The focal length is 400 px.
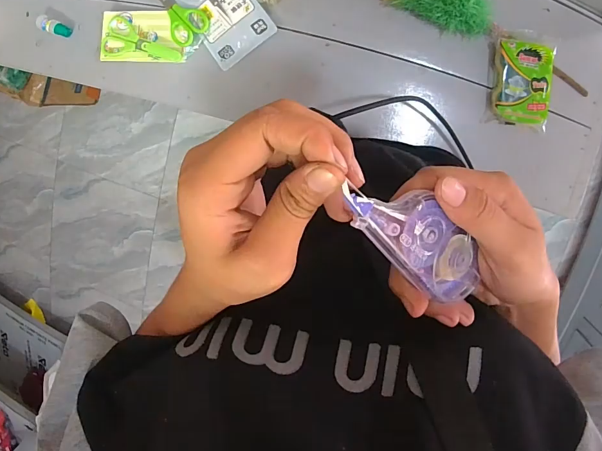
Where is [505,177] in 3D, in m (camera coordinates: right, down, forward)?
(0.101, -0.021, 0.176)

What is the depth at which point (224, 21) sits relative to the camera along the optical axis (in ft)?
1.496

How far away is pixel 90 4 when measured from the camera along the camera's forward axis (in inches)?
18.61

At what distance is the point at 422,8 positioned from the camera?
0.403 metres

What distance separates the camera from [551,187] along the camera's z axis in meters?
0.483

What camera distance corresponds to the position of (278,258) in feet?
0.511

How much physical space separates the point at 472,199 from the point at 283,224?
83 millimetres

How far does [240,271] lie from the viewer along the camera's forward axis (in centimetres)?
16.0

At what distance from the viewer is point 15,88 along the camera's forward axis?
3.189 ft

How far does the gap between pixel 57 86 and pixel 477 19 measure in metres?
1.252

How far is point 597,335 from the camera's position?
982mm

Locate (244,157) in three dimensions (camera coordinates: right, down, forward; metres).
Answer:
(-0.020, -0.025, 0.142)

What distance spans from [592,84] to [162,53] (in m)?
0.617

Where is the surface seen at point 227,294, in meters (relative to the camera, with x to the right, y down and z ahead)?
(-0.033, 0.032, 0.176)

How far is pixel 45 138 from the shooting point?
141.8 cm

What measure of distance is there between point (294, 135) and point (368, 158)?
24.3cm
